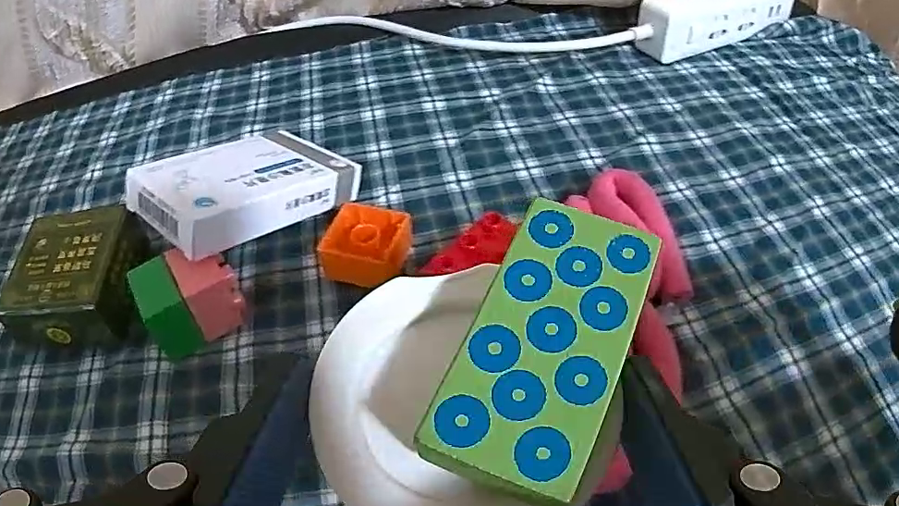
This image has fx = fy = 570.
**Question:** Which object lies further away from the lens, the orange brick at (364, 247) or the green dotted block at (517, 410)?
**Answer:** the orange brick

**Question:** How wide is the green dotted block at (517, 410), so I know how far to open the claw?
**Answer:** about 2.9 cm

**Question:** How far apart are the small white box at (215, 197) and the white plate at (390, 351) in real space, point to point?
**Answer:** about 14.1 cm

